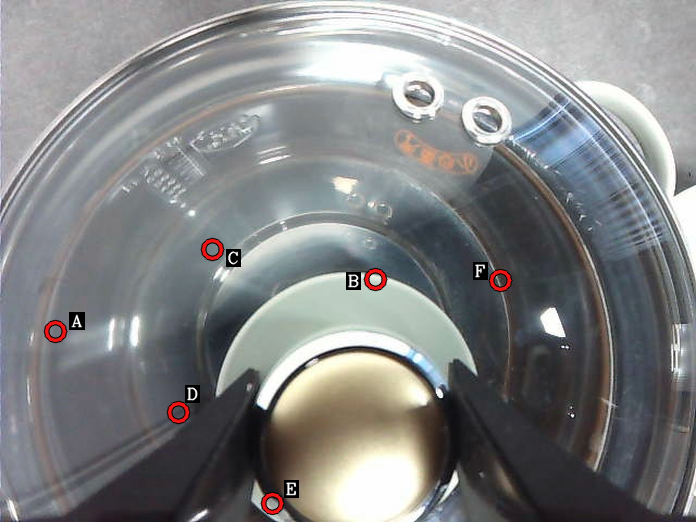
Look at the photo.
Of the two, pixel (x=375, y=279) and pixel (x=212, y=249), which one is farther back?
Pixel (x=212, y=249).

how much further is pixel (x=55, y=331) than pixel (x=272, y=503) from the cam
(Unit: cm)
Around 8 centimeters, I think.

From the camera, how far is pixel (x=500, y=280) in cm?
26 centimeters.

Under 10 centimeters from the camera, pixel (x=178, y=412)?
No.

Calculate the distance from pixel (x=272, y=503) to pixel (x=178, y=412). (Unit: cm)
Close to 16 centimeters.

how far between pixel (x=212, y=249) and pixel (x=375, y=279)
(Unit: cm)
14 centimeters

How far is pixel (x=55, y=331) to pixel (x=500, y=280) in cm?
20 centimeters or so.

